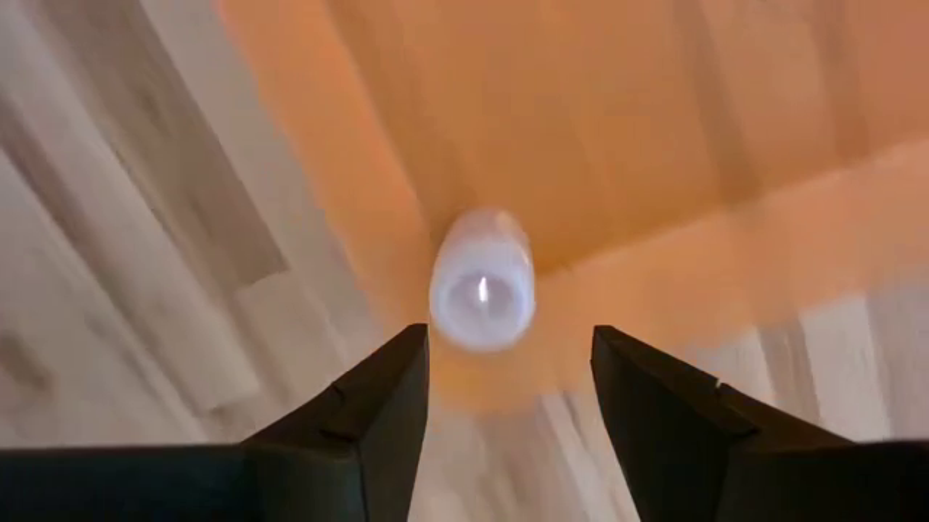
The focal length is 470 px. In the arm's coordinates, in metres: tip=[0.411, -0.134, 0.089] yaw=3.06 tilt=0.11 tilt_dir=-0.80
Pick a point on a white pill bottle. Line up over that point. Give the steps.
White pill bottle: pixel (482, 296)
Where the gripper would land: (517, 293)
Gap right in the picture ~ -0.011 m
Gap up in the picture ~ -0.001 m
Picture right, in the arm's axes = (cos(yaw), sin(yaw)) = (cos(3.06), sin(3.06)) = (-0.997, 0.082)
Picture up, in the arm's axes = (-sin(yaw), cos(yaw)) = (-0.082, -0.997)
Move = gap right * picture right + gap up * picture up = -0.011 * (-0.997, 0.082) + (-0.001) * (-0.082, -0.997) = (0.011, 0.000) m
New position = tip + move = (0.411, -0.134) + (0.011, 0.000) = (0.422, -0.134) m
Distance to move = sqrt(0.011**2 + 0.000**2) = 0.011 m
Lined up before moving (within 0.02 m)? 0.011 < 0.02, so yes
